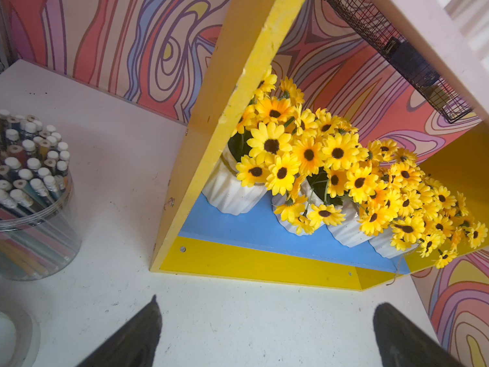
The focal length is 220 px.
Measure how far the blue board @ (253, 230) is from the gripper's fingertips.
21.8 cm
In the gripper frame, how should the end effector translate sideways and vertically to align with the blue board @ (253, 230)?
left: 1.9 cm, then down: 10.0 cm
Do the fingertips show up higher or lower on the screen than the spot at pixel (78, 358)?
higher
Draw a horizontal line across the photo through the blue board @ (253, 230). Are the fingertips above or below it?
below
